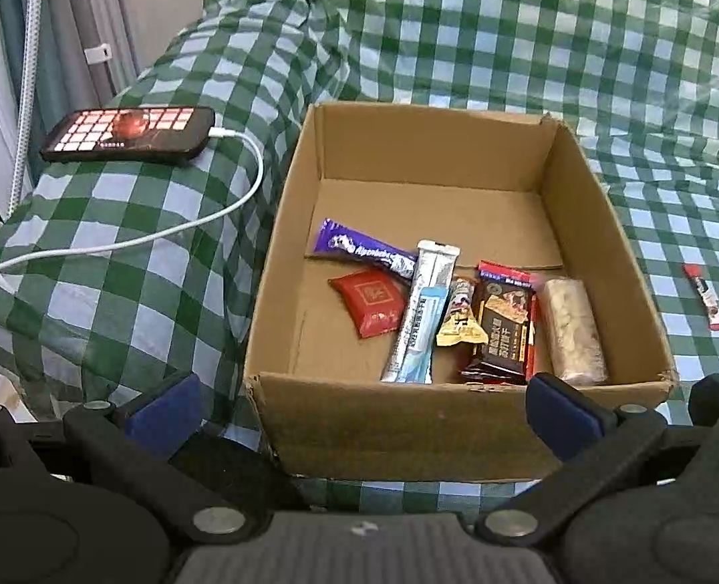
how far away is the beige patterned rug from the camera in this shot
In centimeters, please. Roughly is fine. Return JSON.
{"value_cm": null}
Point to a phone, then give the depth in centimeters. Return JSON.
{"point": [128, 135], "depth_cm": 38}
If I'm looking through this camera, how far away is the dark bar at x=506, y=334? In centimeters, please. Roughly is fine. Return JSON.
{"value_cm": 39}
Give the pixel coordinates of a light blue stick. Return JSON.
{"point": [423, 317]}
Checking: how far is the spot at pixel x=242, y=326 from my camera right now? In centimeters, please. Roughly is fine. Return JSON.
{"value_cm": 44}
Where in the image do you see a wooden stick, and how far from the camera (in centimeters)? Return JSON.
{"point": null, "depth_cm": null}
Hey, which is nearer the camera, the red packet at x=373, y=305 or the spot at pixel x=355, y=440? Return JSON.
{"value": "spot at pixel x=355, y=440"}
